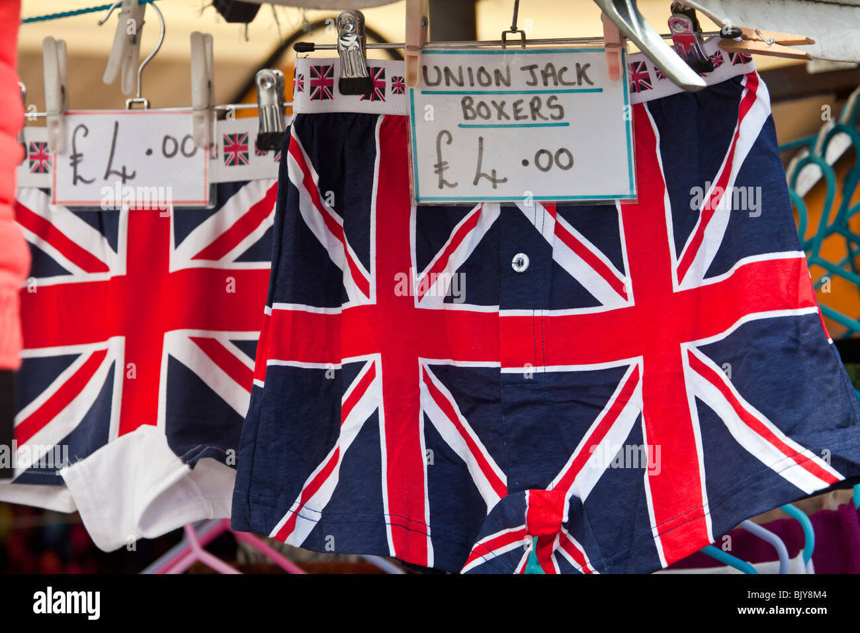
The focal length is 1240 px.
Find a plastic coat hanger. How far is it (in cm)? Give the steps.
Position in the image: (210, 560)
Edges: (141, 572), (300, 567)
Size in pixels = √((300 - 141)² + (572 - 567)²) = 159 px
True size ≈ 12.8 cm
Depth = focal length · true size / size in pixels = 1240 · 12.8 / 159 = 99.8 cm
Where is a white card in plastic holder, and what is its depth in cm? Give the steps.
Position in the image: (519, 128)
Edges: (411, 126), (631, 131)
Size in pixels = √((631 - 411)² + (131 - 126)²) = 220 px
True size ≈ 14.5 cm
Depth = focal length · true size / size in pixels = 1240 · 14.5 / 220 = 81.7 cm
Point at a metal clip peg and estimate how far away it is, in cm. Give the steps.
Position in the image: (352, 53)
Edges: (348, 11), (356, 94)
Size in pixels = √((356 - 348)² + (94 - 11)²) = 83 px
True size ≈ 5.5 cm
Depth = focal length · true size / size in pixels = 1240 · 5.5 / 83 = 82.2 cm
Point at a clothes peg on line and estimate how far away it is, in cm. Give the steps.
Position in the image: (202, 89)
Edges: (201, 33), (203, 147)
Size in pixels = √((203 - 201)² + (147 - 33)²) = 114 px
True size ≈ 8.6 cm
Depth = focal length · true size / size in pixels = 1240 · 8.6 / 114 = 93.5 cm
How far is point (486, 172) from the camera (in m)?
0.82
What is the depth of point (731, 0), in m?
0.74
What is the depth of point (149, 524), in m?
0.92
